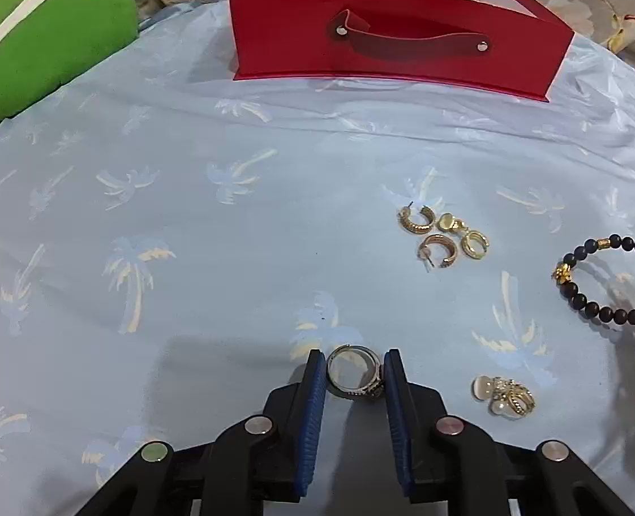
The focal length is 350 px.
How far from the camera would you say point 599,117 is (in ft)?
0.925

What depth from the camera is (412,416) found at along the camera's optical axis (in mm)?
77

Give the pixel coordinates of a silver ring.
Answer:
(359, 391)

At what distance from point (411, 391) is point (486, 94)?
306 mm

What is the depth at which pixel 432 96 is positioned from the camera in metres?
0.268

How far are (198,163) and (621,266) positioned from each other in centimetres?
27.5

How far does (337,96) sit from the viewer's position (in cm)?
26.3

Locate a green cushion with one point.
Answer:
(30, 43)

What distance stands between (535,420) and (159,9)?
739mm

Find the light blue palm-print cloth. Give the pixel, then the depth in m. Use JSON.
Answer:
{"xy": [184, 218], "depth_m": 0.178}

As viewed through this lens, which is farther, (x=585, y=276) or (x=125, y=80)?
(x=125, y=80)

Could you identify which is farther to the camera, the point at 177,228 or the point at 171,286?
the point at 177,228

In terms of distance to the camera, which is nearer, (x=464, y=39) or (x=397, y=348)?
(x=397, y=348)

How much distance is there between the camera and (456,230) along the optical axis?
0.169 m

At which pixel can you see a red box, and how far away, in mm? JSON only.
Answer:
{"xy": [397, 43], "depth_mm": 234}

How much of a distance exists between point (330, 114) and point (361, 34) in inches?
2.82

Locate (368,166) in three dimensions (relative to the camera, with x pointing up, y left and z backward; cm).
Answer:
(5.5, -3.0, -20.3)

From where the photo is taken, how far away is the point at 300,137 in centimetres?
22.2

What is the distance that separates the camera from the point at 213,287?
0.497 feet

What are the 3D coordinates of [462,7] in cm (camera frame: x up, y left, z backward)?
(21.8, -11.7, -22.3)

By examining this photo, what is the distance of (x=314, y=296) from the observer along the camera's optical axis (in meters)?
0.148
